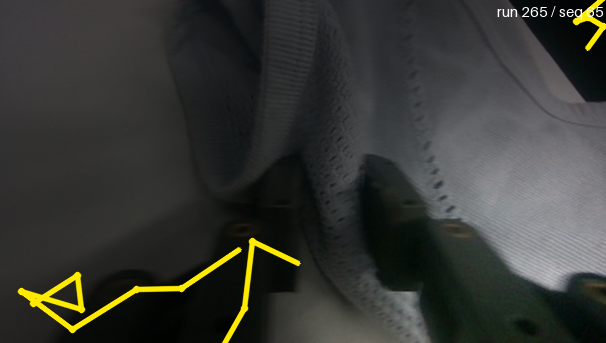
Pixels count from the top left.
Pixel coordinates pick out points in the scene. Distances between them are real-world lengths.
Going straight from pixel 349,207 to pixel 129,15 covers 0.10 m.
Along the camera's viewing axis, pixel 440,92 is 0.19 m out.
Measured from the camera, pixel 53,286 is 0.07 m away.
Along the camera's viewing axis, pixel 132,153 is 0.09 m out.
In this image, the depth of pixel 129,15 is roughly 0.11 m.
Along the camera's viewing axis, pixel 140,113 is 0.10 m out.
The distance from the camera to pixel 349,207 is 0.09 m.
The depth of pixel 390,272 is 0.08 m.
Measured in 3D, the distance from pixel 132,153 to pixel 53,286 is 0.04 m.
